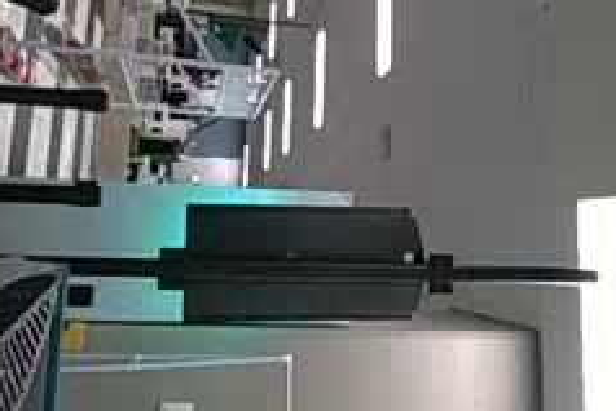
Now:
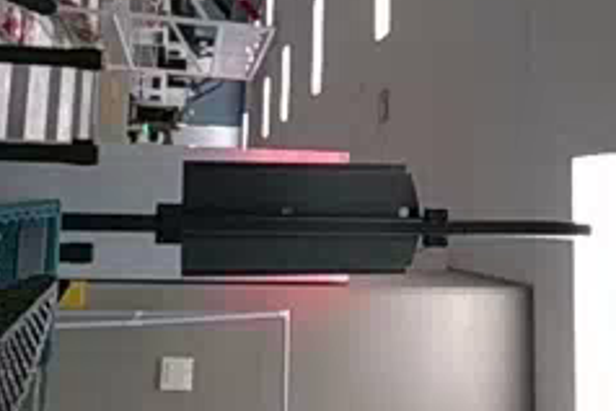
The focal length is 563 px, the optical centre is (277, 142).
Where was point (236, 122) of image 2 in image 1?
[237, 154]
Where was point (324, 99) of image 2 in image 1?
[326, 133]
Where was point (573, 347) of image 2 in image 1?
[581, 395]
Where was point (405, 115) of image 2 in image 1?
[407, 151]
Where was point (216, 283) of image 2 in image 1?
[216, 325]
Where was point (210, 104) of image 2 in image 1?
[211, 135]
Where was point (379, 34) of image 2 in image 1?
[381, 71]
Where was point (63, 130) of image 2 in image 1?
[64, 169]
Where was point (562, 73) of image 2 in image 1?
[565, 115]
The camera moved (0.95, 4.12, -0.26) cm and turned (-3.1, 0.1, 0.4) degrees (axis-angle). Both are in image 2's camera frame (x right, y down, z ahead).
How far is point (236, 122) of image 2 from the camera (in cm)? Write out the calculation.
In image 1: (237, 154)
Lens distortion: small
With the camera's turn undone = (237, 154) rotated by (3.1, -0.1, -0.4) degrees = (236, 124)
Disparity in y = 124 - 122 = 2 px, too small to triangulate
Estimated depth ≈ 623.4 cm
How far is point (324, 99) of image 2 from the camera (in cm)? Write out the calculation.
In image 1: (326, 133)
Lens distortion: small
With the camera's turn undone = (326, 133) rotated by (3.1, -0.1, -0.4) degrees = (325, 102)
Disparity in y = 102 - 99 = 3 px, too small to triangulate
Estimated depth ≈ 587.5 cm
